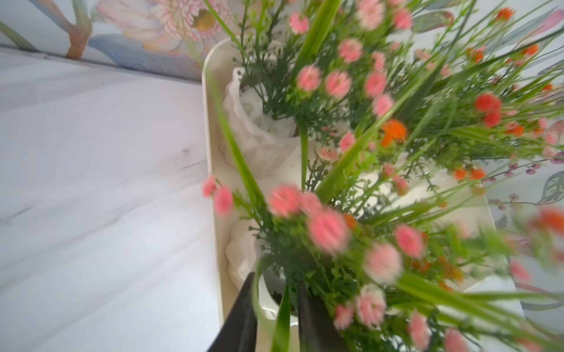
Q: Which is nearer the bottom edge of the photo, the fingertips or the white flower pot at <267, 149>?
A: The fingertips are closer to the bottom edge than the white flower pot at <267, 149>.
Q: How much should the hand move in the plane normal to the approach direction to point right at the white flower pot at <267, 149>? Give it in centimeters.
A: Move the gripper 1 cm to the left and 3 cm up.
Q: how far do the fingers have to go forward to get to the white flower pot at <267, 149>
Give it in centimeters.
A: 9 cm from the fingertips.
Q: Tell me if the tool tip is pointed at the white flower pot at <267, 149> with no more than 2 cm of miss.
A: no
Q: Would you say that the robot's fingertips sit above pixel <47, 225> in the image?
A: No.
